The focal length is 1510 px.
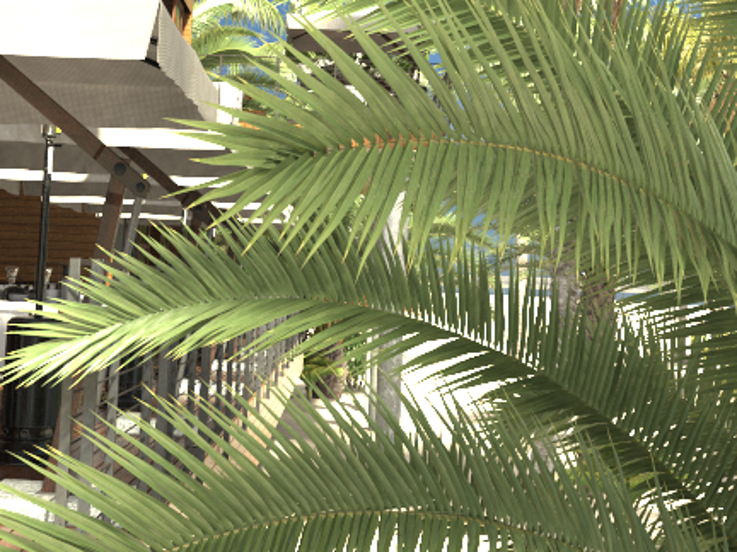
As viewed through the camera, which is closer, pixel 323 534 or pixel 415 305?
pixel 323 534

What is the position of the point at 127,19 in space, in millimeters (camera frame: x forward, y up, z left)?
(4962, 850, 801)

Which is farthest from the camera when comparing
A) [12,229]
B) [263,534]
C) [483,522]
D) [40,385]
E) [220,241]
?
[220,241]

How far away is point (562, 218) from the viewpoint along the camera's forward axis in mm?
2201

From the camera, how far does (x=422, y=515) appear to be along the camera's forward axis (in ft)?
9.37

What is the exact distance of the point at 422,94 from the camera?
2.15 meters

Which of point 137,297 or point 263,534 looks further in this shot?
point 137,297

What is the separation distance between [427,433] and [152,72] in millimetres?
4534

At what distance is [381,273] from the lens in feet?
12.9

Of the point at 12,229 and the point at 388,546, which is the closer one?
the point at 388,546

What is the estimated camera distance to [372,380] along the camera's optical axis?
28.2 m

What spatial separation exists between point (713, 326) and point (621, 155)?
184 centimetres

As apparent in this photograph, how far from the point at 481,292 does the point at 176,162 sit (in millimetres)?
7052

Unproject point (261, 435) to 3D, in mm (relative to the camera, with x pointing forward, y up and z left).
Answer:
(2815, -289, 195)

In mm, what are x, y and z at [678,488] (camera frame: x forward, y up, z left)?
(3688, -503, -740)

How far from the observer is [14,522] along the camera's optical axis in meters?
2.60

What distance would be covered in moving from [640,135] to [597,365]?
1.42m

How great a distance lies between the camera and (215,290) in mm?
3992

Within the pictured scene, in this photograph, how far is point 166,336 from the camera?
3810 millimetres

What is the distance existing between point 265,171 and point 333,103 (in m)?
0.15

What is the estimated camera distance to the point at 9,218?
22017 millimetres

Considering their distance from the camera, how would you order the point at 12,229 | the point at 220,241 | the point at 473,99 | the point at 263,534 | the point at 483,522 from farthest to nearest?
the point at 220,241 → the point at 12,229 → the point at 483,522 → the point at 263,534 → the point at 473,99

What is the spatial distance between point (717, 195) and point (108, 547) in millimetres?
1207
